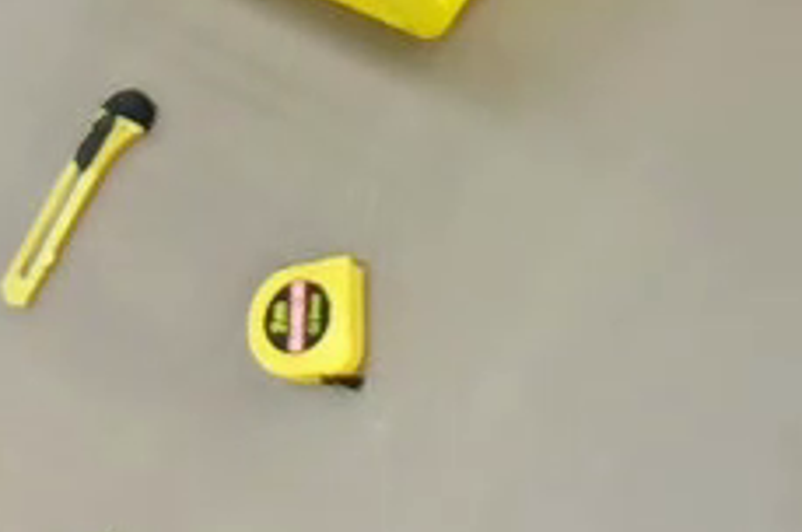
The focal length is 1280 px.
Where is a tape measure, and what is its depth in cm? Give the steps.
Location: (309, 309)
Edges: (308, 264), (308, 383)
Size in the image = 383 - 264 = 119 px
Actual size: about 6.0 cm
Distance from the camera = focal length * actual size / size in the image = 1280 * 6.0 / 119 = 64.5 cm
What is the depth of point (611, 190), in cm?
63.4
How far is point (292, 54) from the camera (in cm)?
71.8
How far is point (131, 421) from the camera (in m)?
0.652
